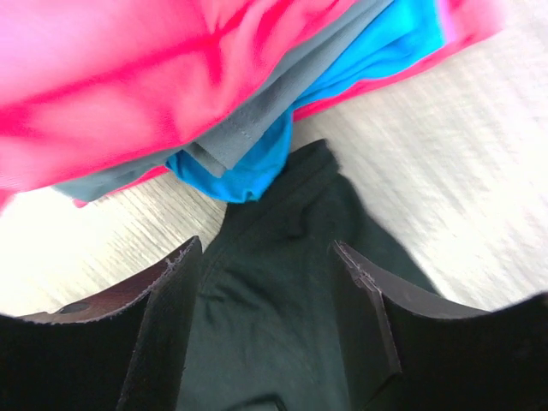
the surface at x=61, y=24 to the surface at x=269, y=325 dist: 18 cm
the surface at x=91, y=84 to the surface at x=454, y=151 dist: 19 cm
the surface at x=346, y=141 to the surface at x=204, y=23 dist: 11 cm
the surface at x=470, y=139 depth from viewpoint: 20 cm
the surface at x=91, y=84 camera range: 9 cm
